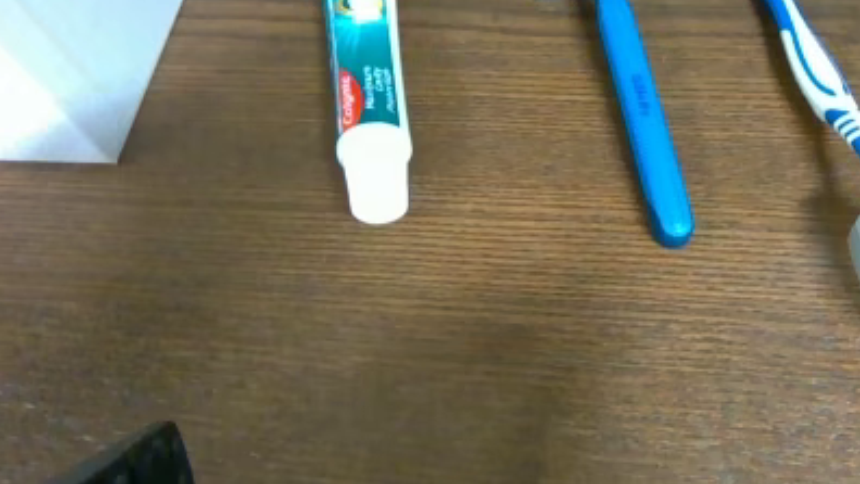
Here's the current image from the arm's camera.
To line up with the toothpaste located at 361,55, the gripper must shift left.
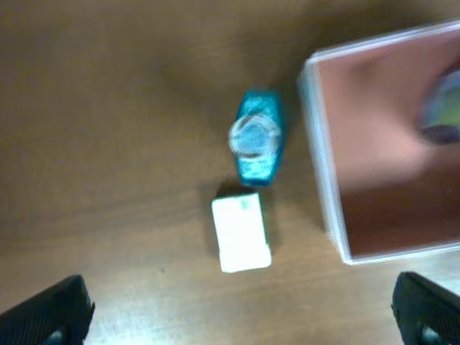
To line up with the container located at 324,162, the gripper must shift right.
